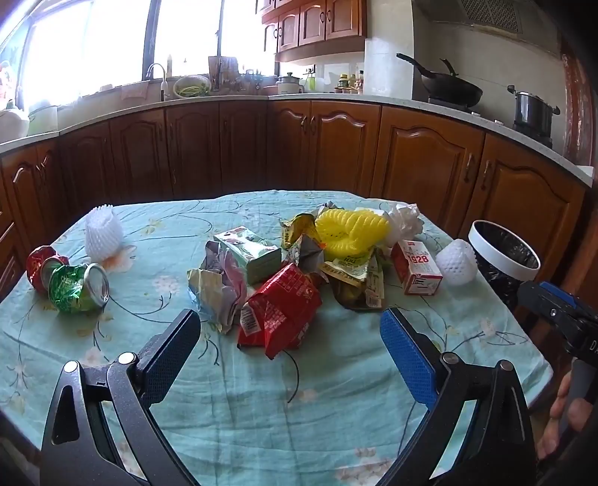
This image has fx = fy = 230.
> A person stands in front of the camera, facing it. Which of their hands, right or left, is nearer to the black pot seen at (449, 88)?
left
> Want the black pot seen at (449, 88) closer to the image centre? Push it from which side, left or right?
right
